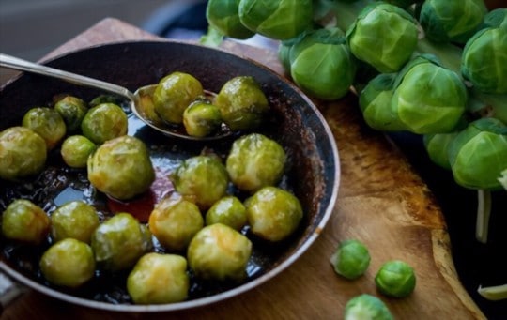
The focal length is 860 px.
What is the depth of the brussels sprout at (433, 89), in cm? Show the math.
Edges: (426, 54), (426, 134)
Actual size ≈ 4.7 cm
Size in the image = 134 − 54 = 80 px
Distance from the camera = focal length × actual size / size in the image = 860 × 4.7 / 80 = 50.5 cm
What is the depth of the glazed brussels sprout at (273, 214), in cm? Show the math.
Edges: (247, 213), (303, 213)
Actual size ≈ 3.2 cm
Size in the image = 303 − 247 = 56 px
Distance from the camera = focal length × actual size / size in the image = 860 × 3.2 / 56 = 49.1 cm
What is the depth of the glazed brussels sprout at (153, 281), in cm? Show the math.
Edges: (126, 280), (189, 280)
Actual size ≈ 3.3 cm
Size in the image = 189 − 126 = 63 px
Distance from the camera = focal length × actual size / size in the image = 860 × 3.3 / 63 = 45.0 cm
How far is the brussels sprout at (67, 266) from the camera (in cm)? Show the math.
Edges: (39, 263), (95, 263)
Actual size ≈ 3.0 cm
Size in the image = 95 − 39 = 56 px
Distance from the camera = focal length × actual size / size in the image = 860 × 3.0 / 56 = 46.1 cm
